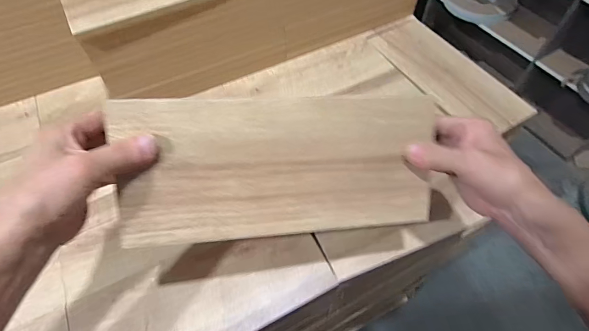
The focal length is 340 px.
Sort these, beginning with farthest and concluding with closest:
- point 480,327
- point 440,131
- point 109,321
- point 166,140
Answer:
point 480,327
point 109,321
point 440,131
point 166,140

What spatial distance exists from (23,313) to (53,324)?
0.127 feet

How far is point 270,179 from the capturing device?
1.046 feet

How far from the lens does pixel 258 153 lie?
0.310 metres

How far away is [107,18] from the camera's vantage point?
0.454 meters

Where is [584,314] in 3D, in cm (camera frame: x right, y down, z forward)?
(27.8, 14.3, 32.6)

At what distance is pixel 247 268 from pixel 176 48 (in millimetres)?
361

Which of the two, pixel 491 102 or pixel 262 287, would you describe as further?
pixel 491 102

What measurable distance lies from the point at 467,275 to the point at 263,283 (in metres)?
1.576

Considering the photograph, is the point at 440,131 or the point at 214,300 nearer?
the point at 440,131

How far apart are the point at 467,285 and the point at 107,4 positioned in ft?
5.963

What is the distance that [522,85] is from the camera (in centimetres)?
217.8

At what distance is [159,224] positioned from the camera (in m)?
0.308

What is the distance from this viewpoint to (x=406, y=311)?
172.1 cm

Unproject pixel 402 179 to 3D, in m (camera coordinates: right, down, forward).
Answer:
(0.108, 0.014, 0.340)

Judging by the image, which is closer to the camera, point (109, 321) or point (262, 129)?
point (262, 129)

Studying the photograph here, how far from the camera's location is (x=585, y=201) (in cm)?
191.1

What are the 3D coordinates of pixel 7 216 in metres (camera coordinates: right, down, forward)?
(-0.197, 0.035, 0.234)

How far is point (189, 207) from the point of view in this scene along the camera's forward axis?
31.2 cm

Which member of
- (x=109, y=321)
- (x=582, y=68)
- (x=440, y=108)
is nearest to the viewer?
(x=109, y=321)

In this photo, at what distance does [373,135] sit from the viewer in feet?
1.064

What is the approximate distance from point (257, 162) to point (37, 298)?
0.337m

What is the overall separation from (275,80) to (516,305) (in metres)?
1.601
